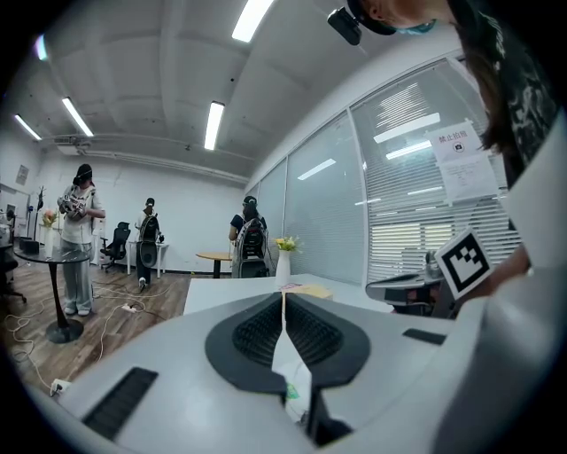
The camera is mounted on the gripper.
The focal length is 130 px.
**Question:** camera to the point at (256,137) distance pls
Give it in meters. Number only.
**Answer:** 3.21

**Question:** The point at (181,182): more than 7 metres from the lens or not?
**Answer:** No.

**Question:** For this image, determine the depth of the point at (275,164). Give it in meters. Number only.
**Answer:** 2.34

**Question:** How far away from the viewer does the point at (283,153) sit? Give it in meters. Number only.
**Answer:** 2.15

